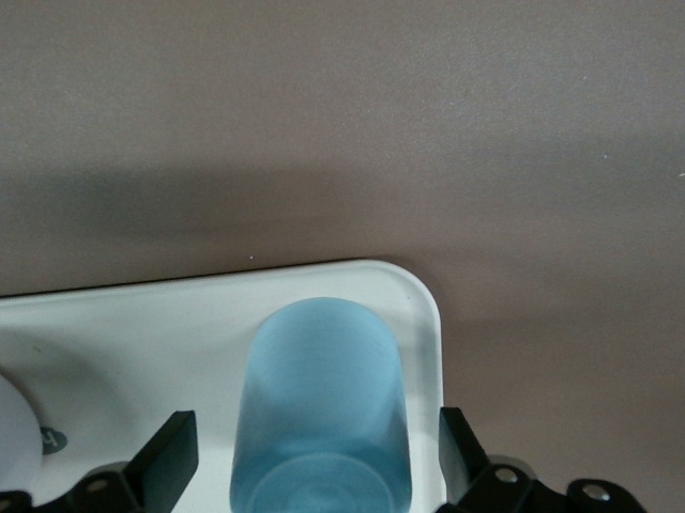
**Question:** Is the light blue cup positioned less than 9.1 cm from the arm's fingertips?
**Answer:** yes

